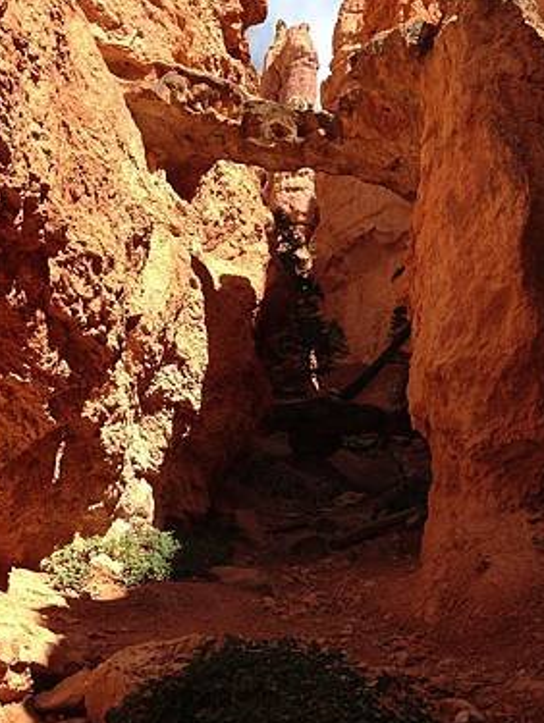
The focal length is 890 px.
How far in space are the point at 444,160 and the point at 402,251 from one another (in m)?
15.6

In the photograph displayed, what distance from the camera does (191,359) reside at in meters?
11.8

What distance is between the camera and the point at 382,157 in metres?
13.4

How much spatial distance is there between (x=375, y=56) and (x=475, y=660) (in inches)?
328

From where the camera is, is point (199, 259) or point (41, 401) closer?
point (41, 401)

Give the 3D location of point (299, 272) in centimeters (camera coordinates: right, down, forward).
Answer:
(62, -197, 1961)

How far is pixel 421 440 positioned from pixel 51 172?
11.0m

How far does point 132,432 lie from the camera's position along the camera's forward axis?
10214mm

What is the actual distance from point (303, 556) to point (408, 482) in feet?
6.96

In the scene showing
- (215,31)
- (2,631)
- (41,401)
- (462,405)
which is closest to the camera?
(2,631)

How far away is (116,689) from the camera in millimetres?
5598

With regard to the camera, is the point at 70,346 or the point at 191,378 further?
the point at 191,378

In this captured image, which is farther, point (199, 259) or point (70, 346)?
point (199, 259)

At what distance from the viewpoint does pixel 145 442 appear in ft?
35.1

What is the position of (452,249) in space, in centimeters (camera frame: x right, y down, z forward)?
(185, -115, 906)

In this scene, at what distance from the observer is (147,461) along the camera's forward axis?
10624mm

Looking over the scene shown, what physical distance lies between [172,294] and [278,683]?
658 cm

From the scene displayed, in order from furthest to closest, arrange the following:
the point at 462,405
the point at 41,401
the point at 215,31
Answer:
the point at 215,31 → the point at 462,405 → the point at 41,401

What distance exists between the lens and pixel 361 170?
45.0 feet

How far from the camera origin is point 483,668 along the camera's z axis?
6642 millimetres

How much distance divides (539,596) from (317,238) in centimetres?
2163

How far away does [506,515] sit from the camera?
8098mm

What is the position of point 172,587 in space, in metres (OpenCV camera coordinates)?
(-1.01, 2.30, 9.19)
